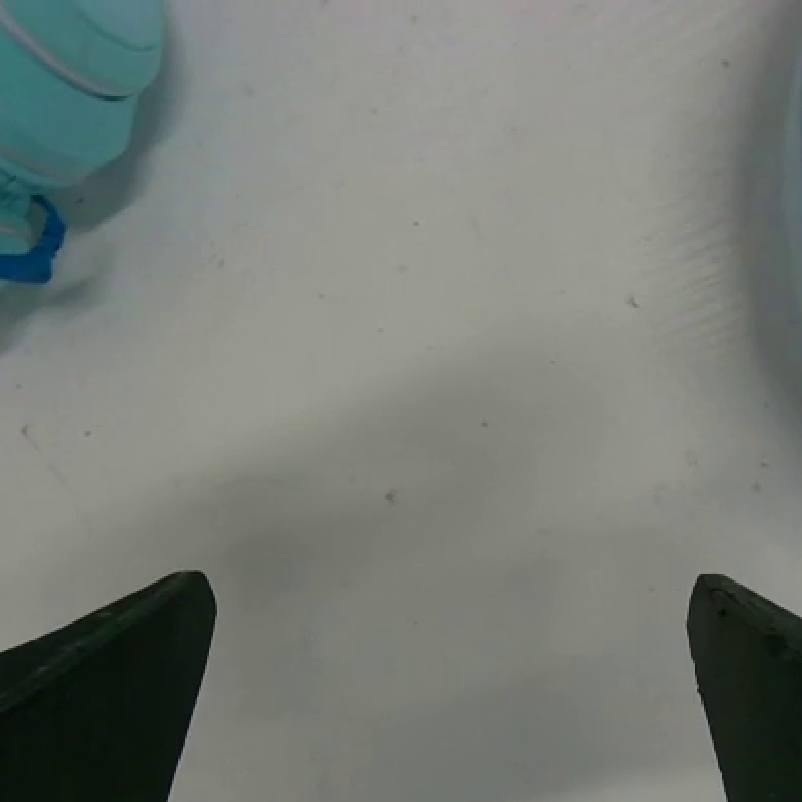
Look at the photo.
### Which horizontal side of the blue ear cup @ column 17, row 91 does the robot's hand occupy in the photo?
right

### Is 6.1 cm of forward travel enough to carry the fingertips beyond the point where they line up with the blue ear cup? Reply YES or NO.
NO

